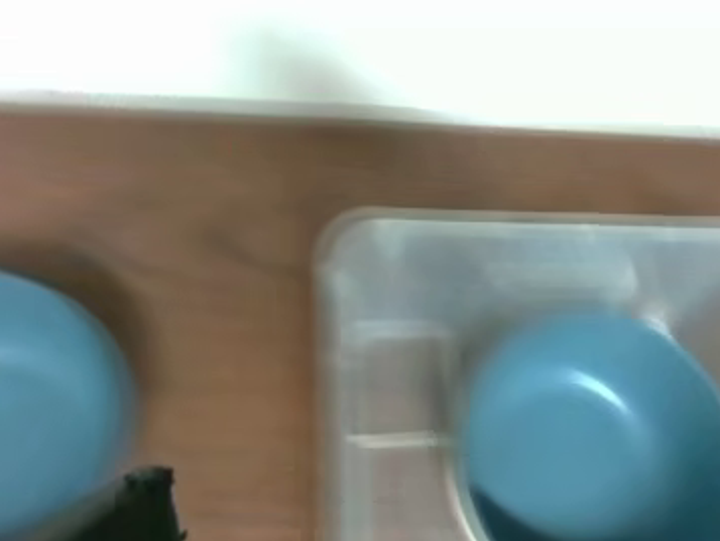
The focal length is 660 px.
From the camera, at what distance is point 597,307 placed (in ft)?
1.35

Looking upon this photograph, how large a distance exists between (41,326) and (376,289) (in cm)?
19.7

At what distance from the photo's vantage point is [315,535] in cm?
40.8

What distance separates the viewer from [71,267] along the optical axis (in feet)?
1.53

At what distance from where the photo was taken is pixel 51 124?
20.11 inches

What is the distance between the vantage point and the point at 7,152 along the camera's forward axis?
0.50m

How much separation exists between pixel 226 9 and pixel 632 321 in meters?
0.31

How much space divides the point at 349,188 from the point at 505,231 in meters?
0.19

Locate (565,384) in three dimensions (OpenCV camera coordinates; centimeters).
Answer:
(13.6, 7.6, 42.0)

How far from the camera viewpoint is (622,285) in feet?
1.28

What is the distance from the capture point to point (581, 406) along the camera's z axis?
0.41 meters

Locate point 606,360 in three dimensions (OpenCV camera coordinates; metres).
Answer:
(0.159, 0.058, 0.405)

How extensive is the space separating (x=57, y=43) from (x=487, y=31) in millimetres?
267

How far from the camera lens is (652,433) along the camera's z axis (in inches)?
15.58

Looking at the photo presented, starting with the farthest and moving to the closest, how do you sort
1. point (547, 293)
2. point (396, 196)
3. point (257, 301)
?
1. point (396, 196)
2. point (257, 301)
3. point (547, 293)

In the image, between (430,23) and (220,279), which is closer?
(430,23)

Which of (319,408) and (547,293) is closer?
(547,293)

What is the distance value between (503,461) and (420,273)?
13.5 cm

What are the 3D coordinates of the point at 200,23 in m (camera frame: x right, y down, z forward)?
(-0.095, -0.150, 0.417)

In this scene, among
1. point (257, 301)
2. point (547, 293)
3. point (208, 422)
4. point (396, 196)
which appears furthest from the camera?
point (396, 196)

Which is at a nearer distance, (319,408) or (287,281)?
(319,408)

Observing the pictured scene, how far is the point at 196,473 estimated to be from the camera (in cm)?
41.8

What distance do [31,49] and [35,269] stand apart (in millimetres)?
138
